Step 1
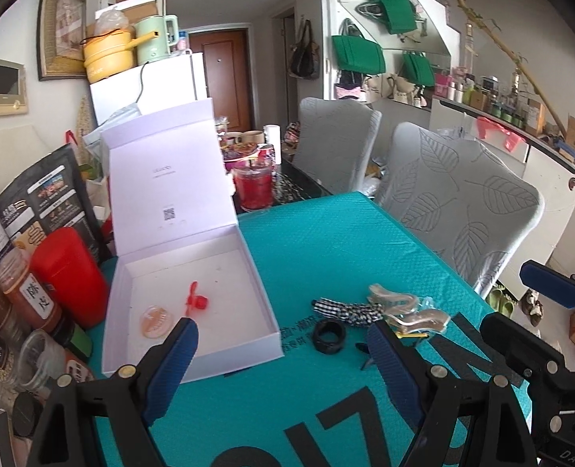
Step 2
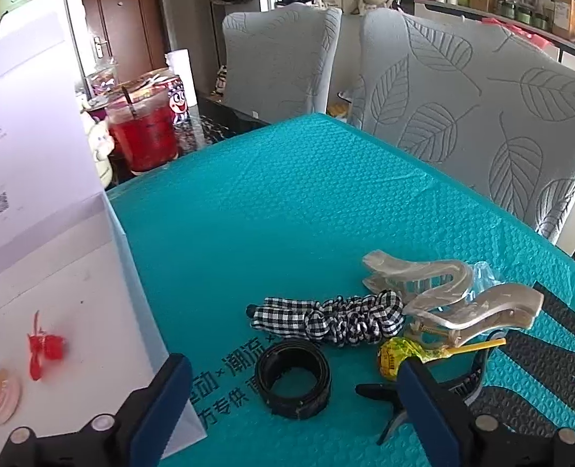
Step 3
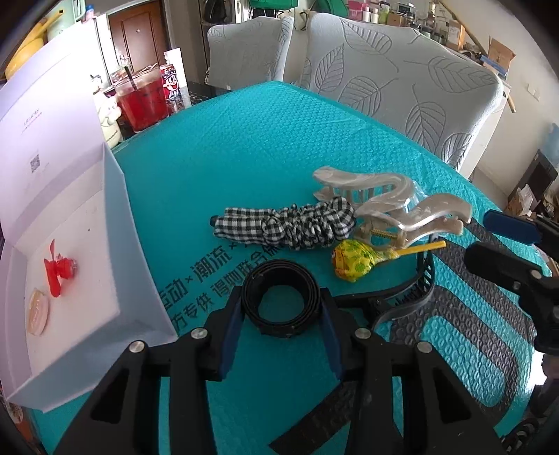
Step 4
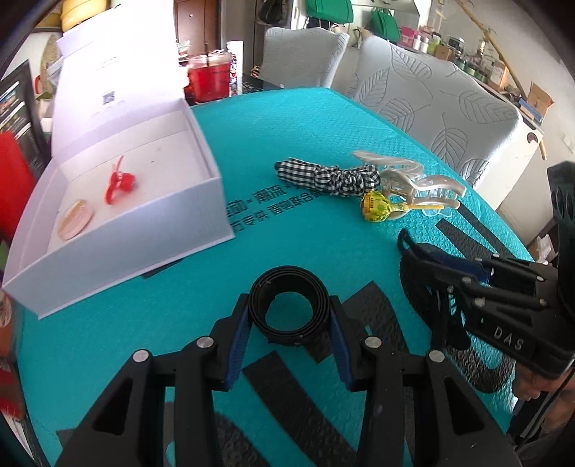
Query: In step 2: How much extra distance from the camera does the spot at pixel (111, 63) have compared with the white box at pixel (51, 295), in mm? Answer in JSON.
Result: {"result_mm": 381}
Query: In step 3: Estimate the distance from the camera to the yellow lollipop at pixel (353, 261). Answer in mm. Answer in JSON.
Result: {"result_mm": 120}
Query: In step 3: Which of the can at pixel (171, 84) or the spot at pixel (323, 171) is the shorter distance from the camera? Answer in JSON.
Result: {"result": "spot at pixel (323, 171)"}
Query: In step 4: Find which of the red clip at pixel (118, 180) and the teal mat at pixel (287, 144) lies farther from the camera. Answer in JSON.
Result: {"result": "teal mat"}
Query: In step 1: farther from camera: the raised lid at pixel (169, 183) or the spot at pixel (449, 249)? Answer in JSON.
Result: {"result": "spot at pixel (449, 249)"}
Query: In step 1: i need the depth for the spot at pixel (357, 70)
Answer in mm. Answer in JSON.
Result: {"result_mm": 1575}
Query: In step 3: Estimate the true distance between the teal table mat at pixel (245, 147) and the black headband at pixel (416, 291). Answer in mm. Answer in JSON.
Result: {"result_mm": 216}
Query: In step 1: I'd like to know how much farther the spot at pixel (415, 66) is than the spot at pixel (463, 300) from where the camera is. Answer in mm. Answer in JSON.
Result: {"result_mm": 1354}
